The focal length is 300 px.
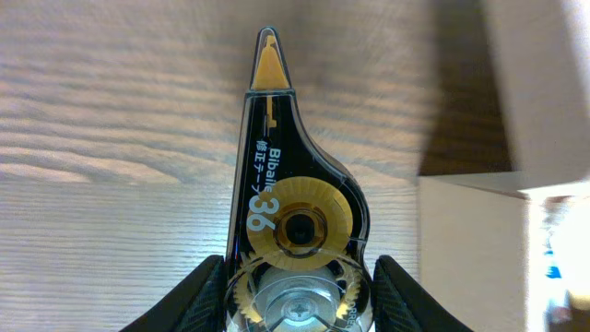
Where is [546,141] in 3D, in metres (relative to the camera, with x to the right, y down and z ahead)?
(0.179, -0.018, 0.213)

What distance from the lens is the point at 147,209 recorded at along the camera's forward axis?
0.20 meters

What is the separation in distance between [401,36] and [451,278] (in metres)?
0.16

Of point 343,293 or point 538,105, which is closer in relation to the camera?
point 343,293

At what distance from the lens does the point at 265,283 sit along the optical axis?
8.0cm

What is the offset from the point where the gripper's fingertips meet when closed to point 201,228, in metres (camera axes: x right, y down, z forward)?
(-0.065, 0.009, 0.109)

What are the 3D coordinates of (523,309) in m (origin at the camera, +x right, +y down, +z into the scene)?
(0.090, 0.057, 0.118)

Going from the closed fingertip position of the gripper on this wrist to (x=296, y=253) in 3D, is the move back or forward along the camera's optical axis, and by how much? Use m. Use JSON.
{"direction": "back", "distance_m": 0.017}

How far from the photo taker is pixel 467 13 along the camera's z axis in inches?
8.16

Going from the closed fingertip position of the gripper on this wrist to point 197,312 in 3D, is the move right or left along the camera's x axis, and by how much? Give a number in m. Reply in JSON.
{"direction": "left", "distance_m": 0.019}

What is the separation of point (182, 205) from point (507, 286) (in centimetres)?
18.6

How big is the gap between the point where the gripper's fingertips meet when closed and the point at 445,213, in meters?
0.12

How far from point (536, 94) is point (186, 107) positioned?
0.24 metres

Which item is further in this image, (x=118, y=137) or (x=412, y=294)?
(x=118, y=137)

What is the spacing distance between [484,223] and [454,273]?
42mm

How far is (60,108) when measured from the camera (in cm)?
19.5

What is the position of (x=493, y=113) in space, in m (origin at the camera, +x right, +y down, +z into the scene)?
(0.140, -0.038, 0.212)

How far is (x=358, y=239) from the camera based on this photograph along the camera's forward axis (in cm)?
7.9

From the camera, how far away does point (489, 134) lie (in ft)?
0.70

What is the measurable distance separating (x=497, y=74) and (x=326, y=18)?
127 millimetres

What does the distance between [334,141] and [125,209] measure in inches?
5.85

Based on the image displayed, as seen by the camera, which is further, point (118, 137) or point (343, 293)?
point (118, 137)

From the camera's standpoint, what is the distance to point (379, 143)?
0.21 m

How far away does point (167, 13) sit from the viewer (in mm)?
195

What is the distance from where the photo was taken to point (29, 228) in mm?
198
